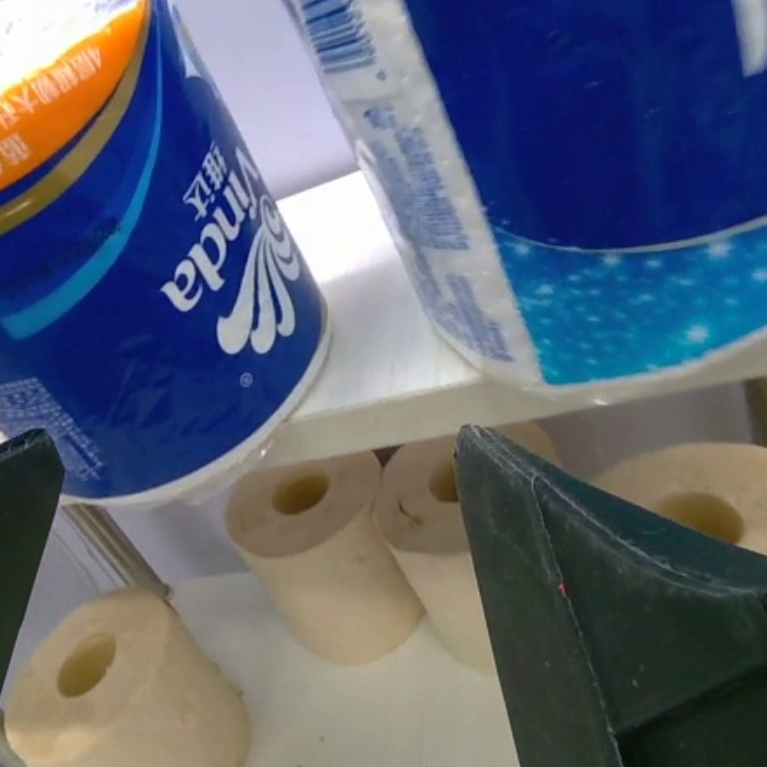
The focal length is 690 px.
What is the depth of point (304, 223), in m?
0.311
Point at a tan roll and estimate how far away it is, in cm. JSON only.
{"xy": [121, 689], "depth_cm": 37.5}
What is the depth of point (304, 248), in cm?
28.6
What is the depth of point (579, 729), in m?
0.089
